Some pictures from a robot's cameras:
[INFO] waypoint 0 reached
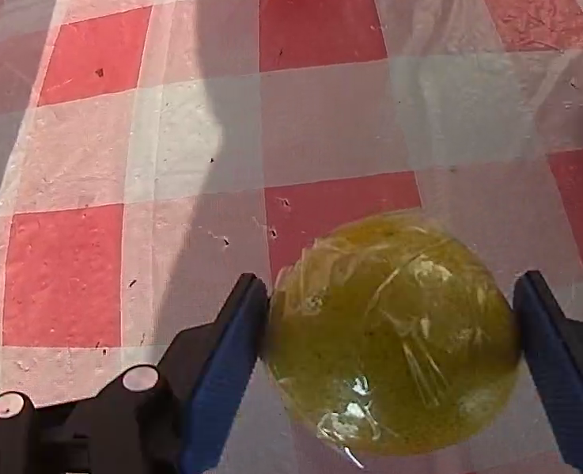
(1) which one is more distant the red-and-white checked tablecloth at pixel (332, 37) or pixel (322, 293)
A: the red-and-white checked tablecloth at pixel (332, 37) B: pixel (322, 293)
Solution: A: the red-and-white checked tablecloth at pixel (332, 37)
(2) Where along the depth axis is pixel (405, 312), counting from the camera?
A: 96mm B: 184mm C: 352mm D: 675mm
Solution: A: 96mm
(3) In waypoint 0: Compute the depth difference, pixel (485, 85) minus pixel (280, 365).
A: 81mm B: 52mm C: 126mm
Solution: A: 81mm
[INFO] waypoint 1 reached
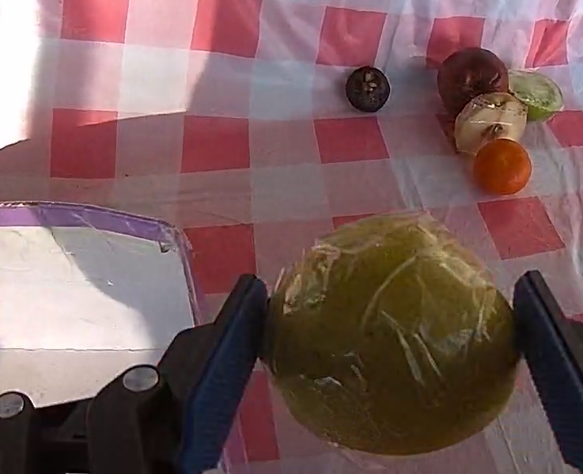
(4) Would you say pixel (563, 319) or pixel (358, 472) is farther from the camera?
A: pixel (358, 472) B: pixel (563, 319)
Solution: A: pixel (358, 472)
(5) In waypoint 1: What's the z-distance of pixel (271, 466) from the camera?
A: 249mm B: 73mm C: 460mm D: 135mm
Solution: A: 249mm
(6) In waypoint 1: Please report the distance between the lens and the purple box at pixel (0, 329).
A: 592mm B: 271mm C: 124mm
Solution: B: 271mm
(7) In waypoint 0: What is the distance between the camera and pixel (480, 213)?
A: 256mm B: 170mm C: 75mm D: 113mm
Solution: B: 170mm
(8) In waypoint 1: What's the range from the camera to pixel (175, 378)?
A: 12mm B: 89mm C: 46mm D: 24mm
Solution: B: 89mm
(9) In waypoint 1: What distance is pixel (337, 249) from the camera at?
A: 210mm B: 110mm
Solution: B: 110mm
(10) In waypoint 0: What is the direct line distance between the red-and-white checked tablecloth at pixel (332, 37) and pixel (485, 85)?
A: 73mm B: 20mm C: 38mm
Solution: A: 73mm
